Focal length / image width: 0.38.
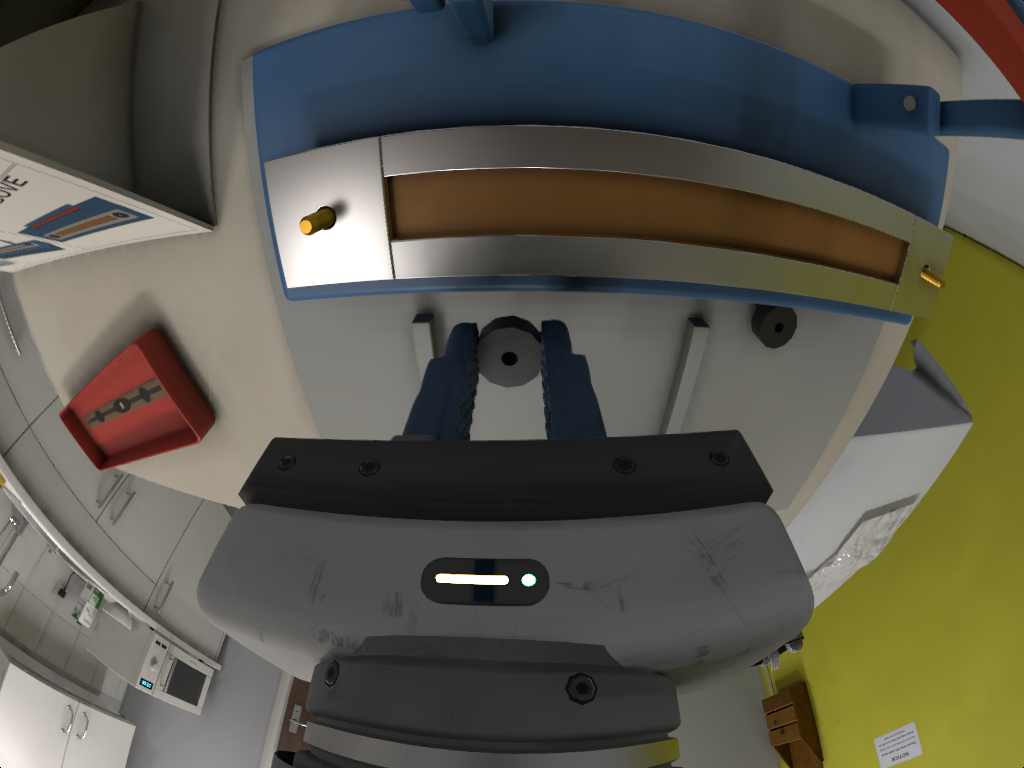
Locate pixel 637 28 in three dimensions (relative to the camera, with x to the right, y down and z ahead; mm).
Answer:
(41, -116, 83)

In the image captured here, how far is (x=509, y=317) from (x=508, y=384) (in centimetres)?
2.8

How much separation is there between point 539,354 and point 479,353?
0.024m

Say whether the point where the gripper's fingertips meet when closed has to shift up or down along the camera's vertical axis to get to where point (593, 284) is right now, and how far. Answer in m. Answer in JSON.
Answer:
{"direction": "up", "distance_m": 0.019}

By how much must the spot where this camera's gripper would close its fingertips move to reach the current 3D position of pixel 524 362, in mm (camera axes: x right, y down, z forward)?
(6, 9, -9)

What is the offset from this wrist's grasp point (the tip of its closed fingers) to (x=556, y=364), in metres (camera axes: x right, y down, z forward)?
(0.015, 0.012, -0.037)

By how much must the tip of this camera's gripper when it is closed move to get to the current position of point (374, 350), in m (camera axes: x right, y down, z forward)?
(-0.080, -0.002, 0.052)

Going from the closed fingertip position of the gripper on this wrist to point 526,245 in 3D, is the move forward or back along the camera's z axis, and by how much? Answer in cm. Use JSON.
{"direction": "back", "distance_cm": 5.3}

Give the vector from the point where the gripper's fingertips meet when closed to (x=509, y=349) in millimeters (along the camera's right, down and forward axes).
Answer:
(0, 4, -13)

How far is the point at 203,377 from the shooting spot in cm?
23.9

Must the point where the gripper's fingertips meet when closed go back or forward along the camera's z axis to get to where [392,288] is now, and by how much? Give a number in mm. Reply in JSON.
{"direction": "back", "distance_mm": 23}

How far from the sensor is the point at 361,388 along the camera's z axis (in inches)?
9.09

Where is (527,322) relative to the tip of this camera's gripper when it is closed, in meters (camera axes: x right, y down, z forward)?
(0.007, -0.007, -0.010)

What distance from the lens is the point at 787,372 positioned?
0.712 feet

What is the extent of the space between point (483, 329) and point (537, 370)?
28 millimetres

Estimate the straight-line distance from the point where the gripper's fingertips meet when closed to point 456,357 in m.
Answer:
0.037

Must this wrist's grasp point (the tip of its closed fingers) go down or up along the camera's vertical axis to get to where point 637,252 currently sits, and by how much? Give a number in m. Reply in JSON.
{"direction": "up", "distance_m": 0.022}

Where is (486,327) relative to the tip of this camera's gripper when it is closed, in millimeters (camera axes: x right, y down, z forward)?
(-10, -5, -9)

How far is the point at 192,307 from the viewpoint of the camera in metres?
0.205

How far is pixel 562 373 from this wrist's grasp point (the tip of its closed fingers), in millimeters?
48
